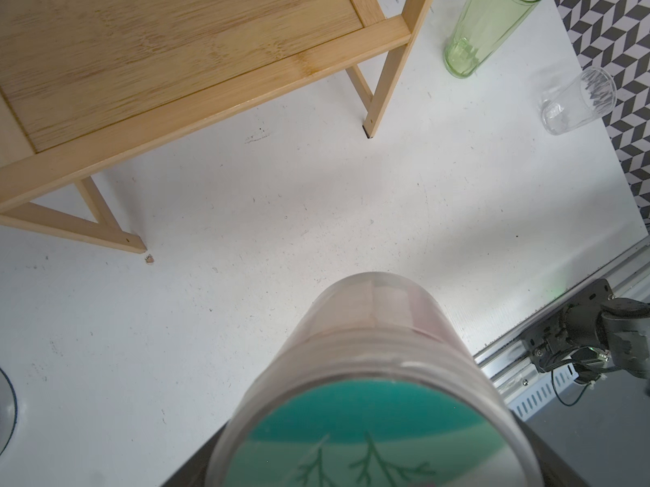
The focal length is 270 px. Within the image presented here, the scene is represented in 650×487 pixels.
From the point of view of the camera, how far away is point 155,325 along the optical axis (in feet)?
1.176

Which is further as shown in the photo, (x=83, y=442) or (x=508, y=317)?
(x=508, y=317)

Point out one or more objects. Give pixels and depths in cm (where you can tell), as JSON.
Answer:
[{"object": "teal lid", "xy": [368, 425]}, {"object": "bamboo shelf", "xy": [157, 63], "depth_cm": 22.3}]

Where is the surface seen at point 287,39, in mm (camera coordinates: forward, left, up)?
(235, 28, 152)

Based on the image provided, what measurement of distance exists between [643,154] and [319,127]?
1.973ft

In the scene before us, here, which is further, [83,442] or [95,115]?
[83,442]

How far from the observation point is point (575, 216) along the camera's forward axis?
43.6cm

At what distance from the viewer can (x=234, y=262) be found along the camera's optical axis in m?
0.375

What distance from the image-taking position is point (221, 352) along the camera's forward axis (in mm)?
361

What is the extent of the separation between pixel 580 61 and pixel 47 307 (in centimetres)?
91.4

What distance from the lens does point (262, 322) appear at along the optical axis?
369 mm

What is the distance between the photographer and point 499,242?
1.372ft

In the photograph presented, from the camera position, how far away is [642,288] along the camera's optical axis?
0.424 m

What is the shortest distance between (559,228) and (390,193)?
31.3cm

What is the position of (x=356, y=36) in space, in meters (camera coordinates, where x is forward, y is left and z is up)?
(0.238, -0.029, 0.162)

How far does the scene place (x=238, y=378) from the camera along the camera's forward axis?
14.12 inches

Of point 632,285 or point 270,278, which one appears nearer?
point 270,278

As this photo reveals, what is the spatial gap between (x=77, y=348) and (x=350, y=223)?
1.165 ft
